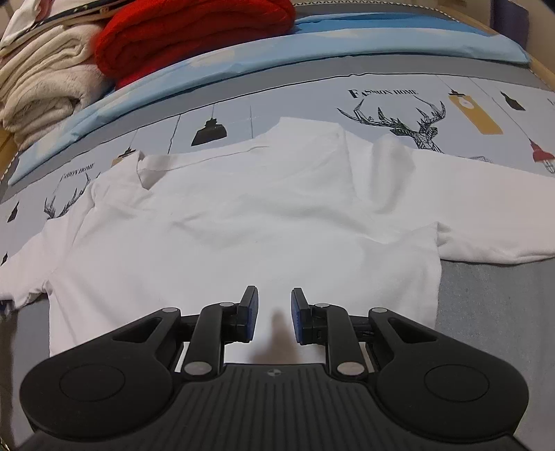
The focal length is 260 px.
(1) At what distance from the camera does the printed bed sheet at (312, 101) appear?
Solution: Around 14.7 inches
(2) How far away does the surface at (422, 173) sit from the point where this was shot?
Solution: Around 10.3 inches
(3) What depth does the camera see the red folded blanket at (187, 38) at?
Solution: Around 20.6 inches
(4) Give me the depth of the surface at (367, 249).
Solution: Around 8.6 inches
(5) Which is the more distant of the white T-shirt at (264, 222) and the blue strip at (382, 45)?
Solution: The blue strip
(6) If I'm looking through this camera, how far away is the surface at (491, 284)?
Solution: Around 7.2 inches
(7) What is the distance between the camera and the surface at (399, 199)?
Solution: Around 9.9 inches
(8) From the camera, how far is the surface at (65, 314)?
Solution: Around 9.9 inches
